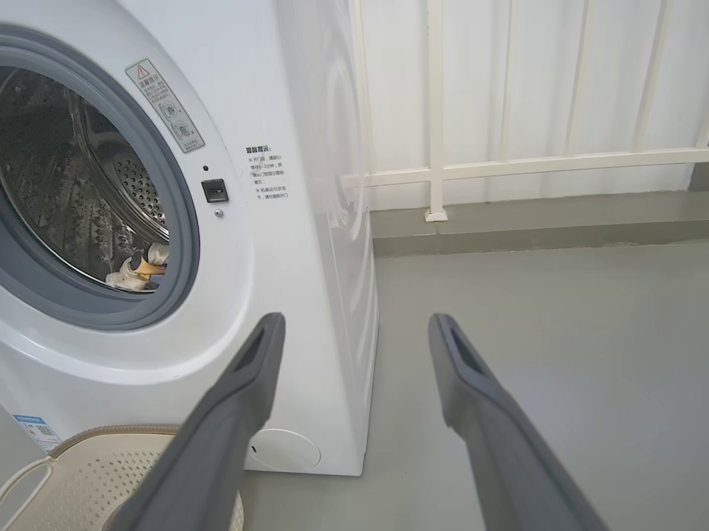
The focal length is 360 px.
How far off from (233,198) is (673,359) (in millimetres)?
803

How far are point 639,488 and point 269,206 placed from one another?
1.951ft

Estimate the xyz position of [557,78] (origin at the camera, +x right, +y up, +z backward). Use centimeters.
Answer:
(54.4, 50.3, -97.7)

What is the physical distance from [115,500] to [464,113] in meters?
1.159

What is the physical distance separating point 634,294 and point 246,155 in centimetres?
92.3

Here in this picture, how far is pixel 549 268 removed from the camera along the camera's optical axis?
985 mm

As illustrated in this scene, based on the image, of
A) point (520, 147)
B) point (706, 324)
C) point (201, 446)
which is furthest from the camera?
point (520, 147)

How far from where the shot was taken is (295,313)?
1.241 feet

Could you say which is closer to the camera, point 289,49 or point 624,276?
point 289,49

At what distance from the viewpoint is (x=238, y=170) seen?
0.308 m

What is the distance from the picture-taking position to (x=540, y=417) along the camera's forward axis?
0.593m

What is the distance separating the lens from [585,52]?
0.926 m

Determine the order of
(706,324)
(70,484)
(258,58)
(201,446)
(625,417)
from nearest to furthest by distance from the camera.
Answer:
(201,446), (258,58), (70,484), (625,417), (706,324)

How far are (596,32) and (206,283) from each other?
112.3 cm

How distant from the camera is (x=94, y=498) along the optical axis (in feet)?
1.658

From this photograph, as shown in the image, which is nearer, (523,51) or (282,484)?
(282,484)

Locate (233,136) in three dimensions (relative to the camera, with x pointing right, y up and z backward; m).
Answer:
(-0.100, 0.105, -0.294)

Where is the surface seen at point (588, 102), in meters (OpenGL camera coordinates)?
(0.639, 0.446, -0.996)

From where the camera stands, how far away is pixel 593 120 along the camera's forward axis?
1014 millimetres

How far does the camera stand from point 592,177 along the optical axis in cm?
119.0

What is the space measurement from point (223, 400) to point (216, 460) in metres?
0.013

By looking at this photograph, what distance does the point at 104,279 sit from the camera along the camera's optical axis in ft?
1.661
